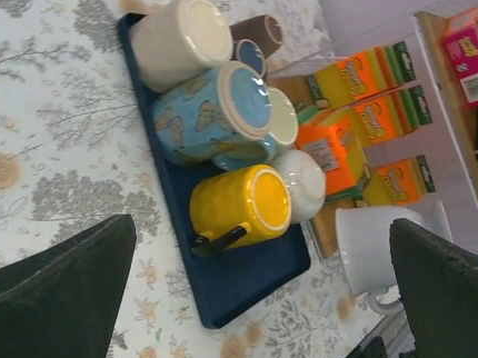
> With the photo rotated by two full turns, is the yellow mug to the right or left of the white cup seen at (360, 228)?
Left
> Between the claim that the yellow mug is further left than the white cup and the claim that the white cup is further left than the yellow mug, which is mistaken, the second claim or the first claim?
The second claim
